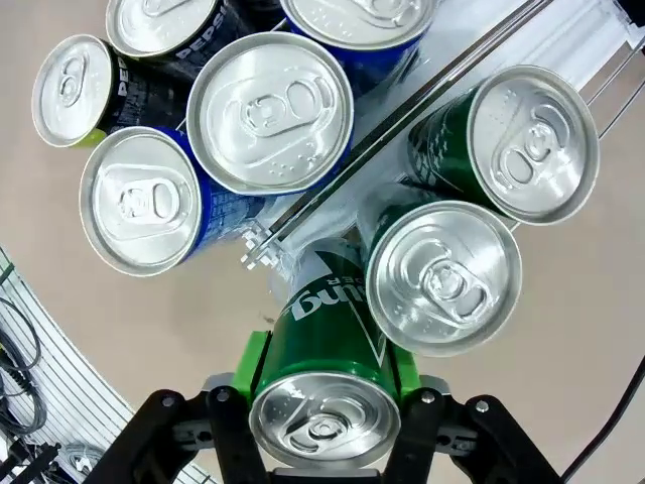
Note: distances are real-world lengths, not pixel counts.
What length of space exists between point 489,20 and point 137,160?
246mm

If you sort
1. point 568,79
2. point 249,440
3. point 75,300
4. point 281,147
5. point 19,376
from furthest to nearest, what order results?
point 19,376, point 75,300, point 568,79, point 281,147, point 249,440

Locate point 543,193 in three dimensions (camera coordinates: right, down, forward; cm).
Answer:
(7.2, -1.9, 10.2)

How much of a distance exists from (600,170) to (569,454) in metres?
0.305

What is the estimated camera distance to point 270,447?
0.104m

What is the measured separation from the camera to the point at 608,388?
0.878 ft

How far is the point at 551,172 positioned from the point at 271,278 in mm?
203

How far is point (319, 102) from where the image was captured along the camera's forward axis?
0.101 metres

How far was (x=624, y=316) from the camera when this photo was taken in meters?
0.249

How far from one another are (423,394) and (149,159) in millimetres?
114

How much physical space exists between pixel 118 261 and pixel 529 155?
145 millimetres

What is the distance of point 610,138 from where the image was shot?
0.215 m

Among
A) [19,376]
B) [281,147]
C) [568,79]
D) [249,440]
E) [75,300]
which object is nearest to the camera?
[249,440]

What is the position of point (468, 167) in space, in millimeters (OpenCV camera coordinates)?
(46, -26, 106)

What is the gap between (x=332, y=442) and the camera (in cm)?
10.2

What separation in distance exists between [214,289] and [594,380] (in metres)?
0.362

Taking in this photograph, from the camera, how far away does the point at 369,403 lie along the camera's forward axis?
0.099 m

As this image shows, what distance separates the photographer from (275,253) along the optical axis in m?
0.256

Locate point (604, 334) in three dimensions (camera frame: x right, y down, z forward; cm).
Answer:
(25.9, 7.6, 25.4)

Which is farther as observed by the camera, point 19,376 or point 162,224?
point 19,376

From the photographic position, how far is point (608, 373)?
264 mm

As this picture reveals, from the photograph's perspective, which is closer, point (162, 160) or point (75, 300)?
point (162, 160)

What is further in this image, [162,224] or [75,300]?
[75,300]
